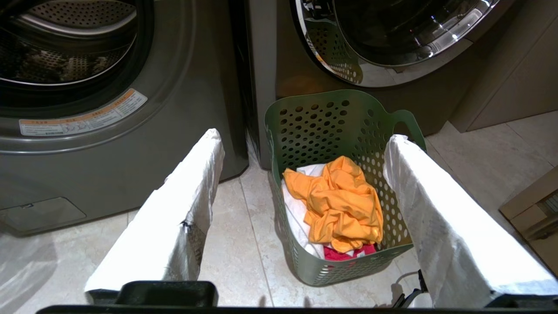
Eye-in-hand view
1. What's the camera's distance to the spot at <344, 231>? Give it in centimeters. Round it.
63
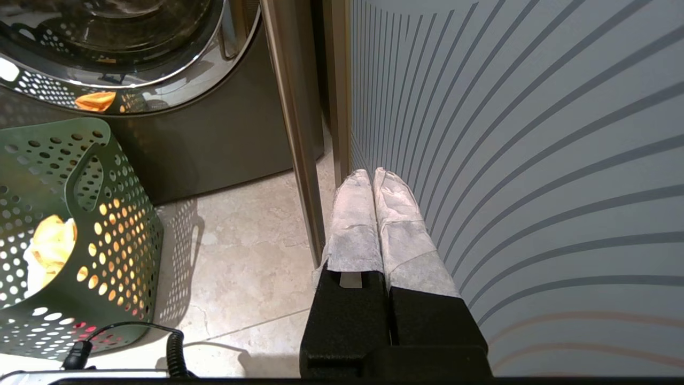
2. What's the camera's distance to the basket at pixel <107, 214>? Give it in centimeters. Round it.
59
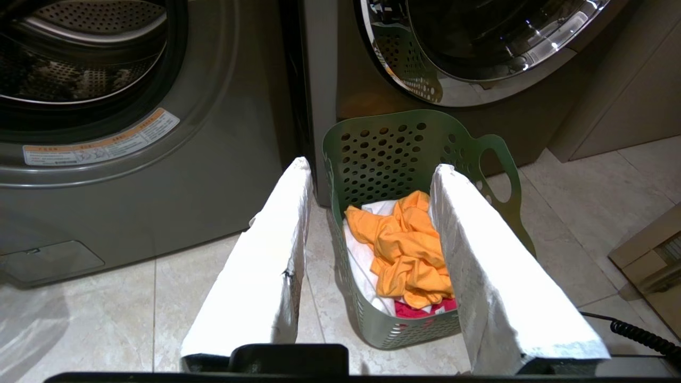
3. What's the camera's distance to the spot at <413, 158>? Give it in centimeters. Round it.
76
